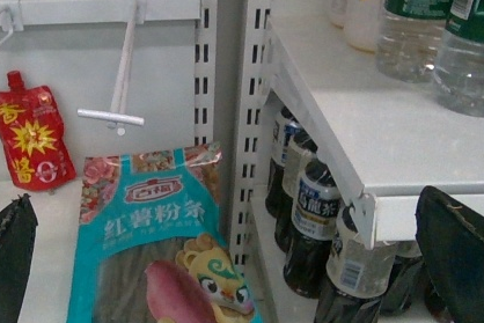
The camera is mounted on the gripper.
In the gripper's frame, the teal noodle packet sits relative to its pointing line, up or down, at 31.2 centimeters down.
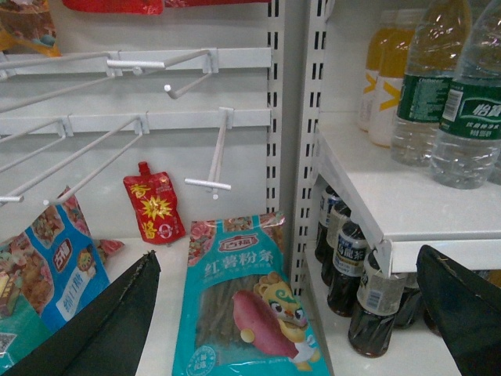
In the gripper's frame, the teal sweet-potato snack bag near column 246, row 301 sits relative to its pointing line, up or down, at 30.1 centimeters down.
